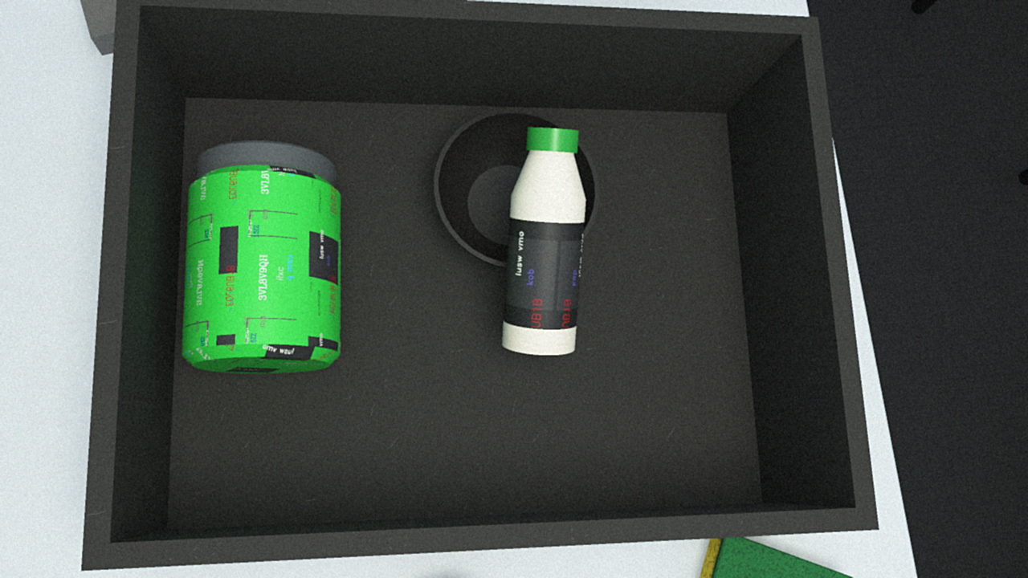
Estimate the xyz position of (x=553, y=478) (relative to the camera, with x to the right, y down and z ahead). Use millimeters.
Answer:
(26, 122, 564)

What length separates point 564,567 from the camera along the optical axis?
1.825 feet

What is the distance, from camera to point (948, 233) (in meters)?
1.59

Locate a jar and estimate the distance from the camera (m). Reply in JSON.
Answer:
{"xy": [263, 260], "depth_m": 0.477}

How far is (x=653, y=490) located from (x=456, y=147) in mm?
258

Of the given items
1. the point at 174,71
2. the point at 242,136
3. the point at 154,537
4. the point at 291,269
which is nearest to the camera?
the point at 154,537

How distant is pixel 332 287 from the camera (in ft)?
1.66

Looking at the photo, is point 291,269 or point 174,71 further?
point 174,71

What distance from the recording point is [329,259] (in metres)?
0.51

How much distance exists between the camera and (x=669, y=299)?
0.60m

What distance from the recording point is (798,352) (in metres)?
0.53

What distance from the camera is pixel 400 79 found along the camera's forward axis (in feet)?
1.85

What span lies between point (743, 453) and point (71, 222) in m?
0.46

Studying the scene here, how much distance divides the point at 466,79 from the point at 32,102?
280 millimetres

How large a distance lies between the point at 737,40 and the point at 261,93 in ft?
1.00

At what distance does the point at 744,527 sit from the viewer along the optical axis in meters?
0.46

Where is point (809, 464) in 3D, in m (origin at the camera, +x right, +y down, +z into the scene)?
(0.175, 0.104, 0.518)

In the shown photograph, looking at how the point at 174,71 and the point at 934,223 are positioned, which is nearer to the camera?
the point at 174,71
